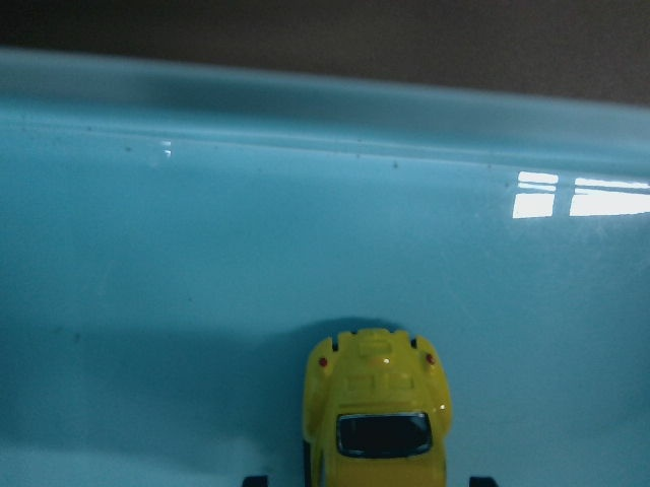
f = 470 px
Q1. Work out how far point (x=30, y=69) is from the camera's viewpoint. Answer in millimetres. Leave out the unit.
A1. 145

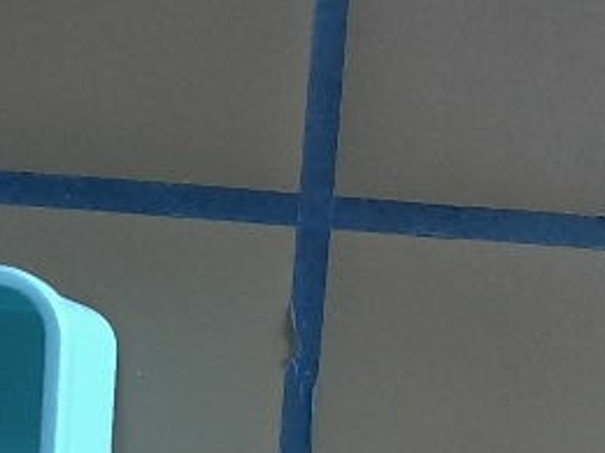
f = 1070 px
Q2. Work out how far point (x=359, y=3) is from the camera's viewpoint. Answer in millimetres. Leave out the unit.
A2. 333

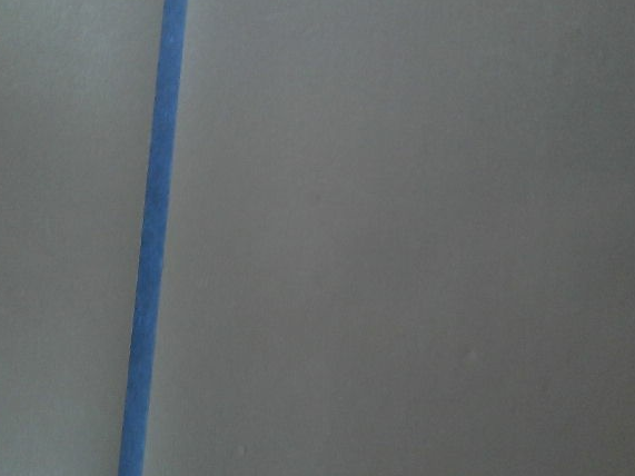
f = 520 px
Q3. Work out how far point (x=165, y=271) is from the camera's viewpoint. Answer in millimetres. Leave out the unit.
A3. 216

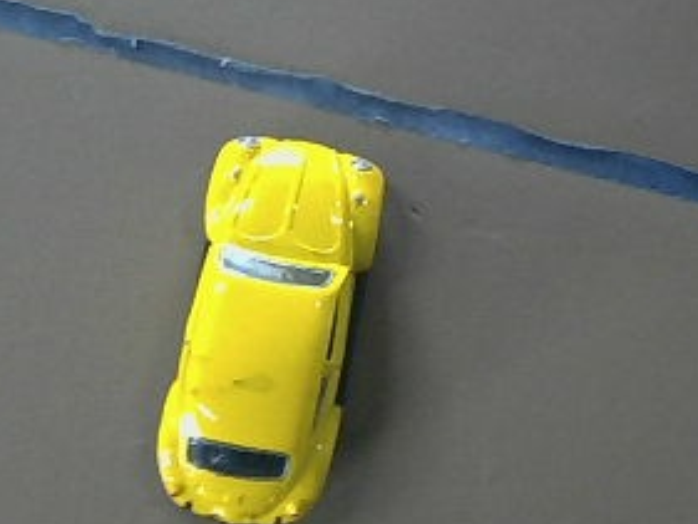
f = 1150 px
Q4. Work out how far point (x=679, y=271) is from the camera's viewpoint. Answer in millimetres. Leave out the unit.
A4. 339

